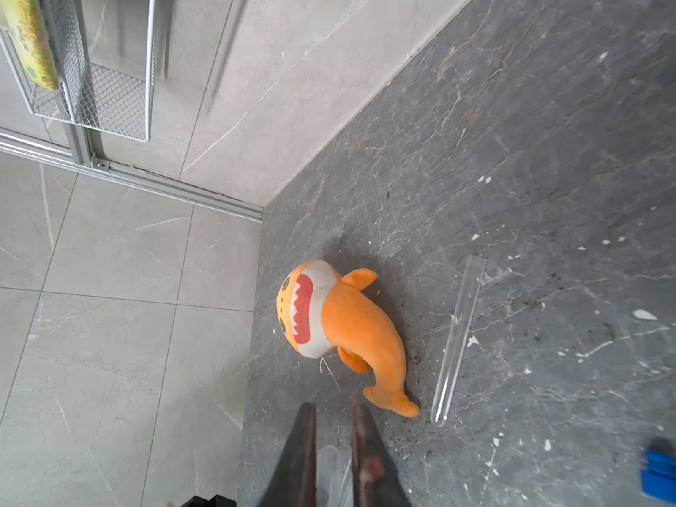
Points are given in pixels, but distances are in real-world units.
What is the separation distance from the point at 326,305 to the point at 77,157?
2.192 ft

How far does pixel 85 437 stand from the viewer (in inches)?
22.32

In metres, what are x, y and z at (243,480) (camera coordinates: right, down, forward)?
(-0.207, 0.463, 0.620)

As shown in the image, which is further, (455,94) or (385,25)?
(385,25)

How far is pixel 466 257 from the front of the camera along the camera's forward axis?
0.27m

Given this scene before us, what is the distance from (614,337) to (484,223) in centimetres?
11.9

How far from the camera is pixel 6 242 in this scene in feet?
1.87

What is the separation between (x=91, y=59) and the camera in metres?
0.45

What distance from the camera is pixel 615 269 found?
0.18 m

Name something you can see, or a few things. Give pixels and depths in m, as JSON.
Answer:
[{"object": "blurry blue stopper", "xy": [661, 476], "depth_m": 0.149}]

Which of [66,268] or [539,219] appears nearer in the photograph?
[539,219]

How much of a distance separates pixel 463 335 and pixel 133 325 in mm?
712

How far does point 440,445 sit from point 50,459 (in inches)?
28.41

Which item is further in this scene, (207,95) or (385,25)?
(207,95)

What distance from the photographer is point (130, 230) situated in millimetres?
694

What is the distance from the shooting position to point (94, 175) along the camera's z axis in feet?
2.22

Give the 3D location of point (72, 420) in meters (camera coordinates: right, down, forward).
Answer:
(-0.528, 0.309, 0.563)

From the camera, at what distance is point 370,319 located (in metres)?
0.31
